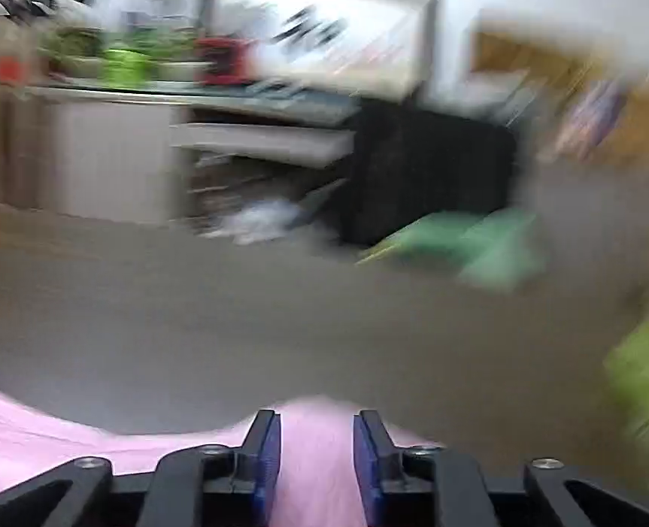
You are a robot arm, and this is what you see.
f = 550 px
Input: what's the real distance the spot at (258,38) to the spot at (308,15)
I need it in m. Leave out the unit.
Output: 0.2
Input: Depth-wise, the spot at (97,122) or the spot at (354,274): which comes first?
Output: spot at (354,274)
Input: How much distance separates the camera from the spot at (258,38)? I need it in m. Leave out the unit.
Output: 1.9
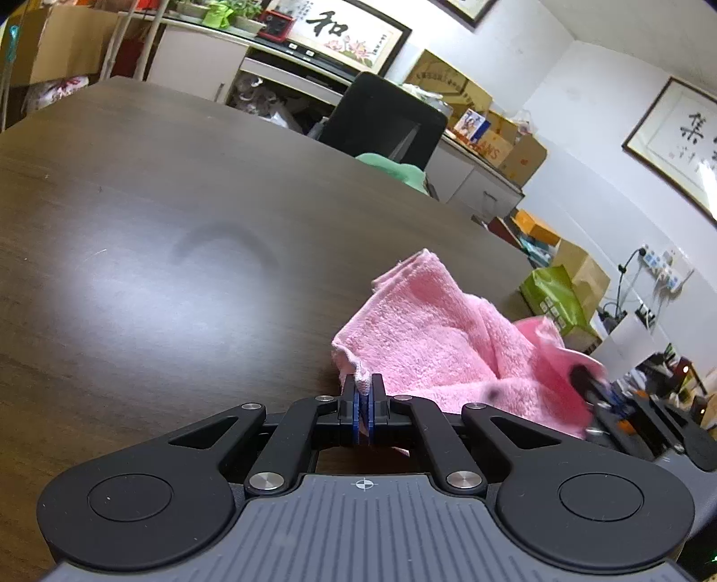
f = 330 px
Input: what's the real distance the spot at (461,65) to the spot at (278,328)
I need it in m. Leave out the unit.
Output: 2.2
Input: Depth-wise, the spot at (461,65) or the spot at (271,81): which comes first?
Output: spot at (271,81)
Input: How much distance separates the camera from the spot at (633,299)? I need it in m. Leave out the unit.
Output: 1.1
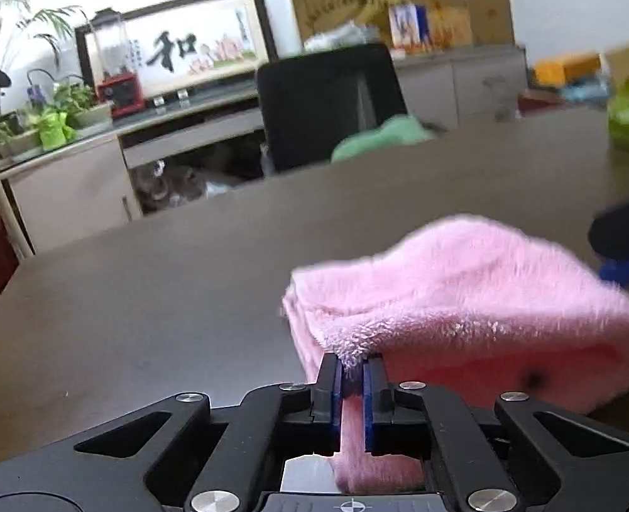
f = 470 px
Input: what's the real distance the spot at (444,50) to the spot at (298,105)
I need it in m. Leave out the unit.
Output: 0.8
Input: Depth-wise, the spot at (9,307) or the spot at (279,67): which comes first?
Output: spot at (9,307)
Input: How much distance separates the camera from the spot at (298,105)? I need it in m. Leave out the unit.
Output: 1.3
